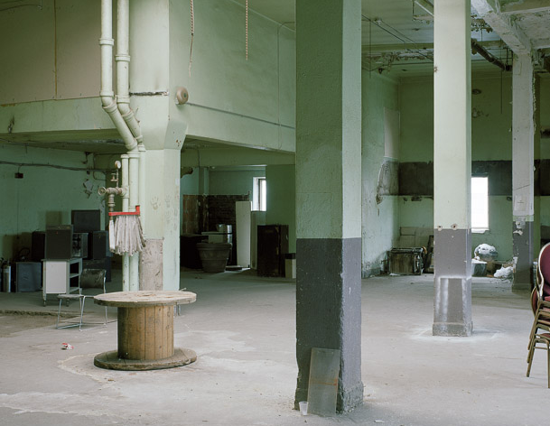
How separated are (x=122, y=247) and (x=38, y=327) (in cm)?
143

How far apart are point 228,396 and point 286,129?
26.3ft

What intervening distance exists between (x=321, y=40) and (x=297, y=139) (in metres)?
0.76

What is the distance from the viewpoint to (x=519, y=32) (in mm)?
12094

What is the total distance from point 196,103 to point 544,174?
959 cm

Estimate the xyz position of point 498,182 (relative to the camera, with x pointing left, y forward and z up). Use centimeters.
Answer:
(-542, 1735, 73)

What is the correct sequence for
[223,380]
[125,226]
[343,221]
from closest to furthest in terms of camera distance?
[343,221] < [223,380] < [125,226]

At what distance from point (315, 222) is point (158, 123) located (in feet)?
17.3

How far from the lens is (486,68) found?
54.9 ft

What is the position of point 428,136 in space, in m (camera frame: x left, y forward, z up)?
(-3.78, 17.74, 1.88)

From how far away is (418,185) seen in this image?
17953mm

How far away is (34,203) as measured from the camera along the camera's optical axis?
15261 mm

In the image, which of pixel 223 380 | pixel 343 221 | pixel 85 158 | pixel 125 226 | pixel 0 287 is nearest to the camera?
pixel 343 221

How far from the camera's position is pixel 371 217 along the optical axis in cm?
1646

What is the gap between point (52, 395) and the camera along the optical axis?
6.02 m

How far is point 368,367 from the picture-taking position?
6.79m

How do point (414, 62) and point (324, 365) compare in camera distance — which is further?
point (414, 62)

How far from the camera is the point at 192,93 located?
34.5 feet

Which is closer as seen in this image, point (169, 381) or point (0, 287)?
point (169, 381)

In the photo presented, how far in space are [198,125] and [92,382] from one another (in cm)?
500

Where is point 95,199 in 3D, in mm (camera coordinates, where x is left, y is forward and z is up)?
(3985, 16807, 333)

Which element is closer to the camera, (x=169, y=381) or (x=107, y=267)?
(x=169, y=381)

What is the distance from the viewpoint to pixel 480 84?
1735cm
